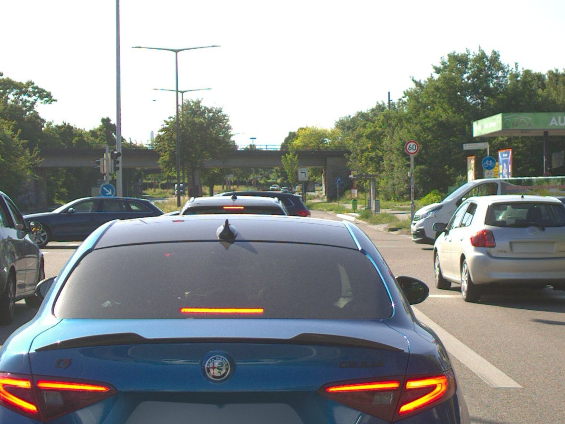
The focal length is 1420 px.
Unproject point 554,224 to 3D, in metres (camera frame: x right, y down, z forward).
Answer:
(3.76, 0.17, 19.62)

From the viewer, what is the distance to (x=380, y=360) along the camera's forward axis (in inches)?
187

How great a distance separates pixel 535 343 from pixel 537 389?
3.52 meters

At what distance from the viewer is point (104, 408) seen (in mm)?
4580

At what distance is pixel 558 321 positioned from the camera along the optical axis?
17399mm

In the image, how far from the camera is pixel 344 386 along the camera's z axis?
4.60 meters

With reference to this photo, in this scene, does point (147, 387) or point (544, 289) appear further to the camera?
point (544, 289)

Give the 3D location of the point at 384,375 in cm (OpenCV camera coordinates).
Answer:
(33, 53, 463)

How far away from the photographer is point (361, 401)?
461cm

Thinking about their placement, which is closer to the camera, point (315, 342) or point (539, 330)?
point (315, 342)

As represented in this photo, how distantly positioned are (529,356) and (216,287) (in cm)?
940

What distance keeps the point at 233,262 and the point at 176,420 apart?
0.67 meters

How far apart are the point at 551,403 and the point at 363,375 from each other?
6181 mm

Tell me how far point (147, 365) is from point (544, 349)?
10.3 metres

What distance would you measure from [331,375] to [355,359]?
0.32 ft

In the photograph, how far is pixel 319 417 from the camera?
465cm

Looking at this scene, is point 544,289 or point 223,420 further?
point 544,289

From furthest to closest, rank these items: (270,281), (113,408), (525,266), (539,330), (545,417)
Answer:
(525,266) > (539,330) > (545,417) > (270,281) > (113,408)

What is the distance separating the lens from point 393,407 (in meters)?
4.67

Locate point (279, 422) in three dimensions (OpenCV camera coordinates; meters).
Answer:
(-0.01, 0.68, 4.62)

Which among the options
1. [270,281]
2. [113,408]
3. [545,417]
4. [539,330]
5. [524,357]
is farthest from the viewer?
[539,330]

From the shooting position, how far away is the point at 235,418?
4578 millimetres

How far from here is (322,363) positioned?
15.0ft
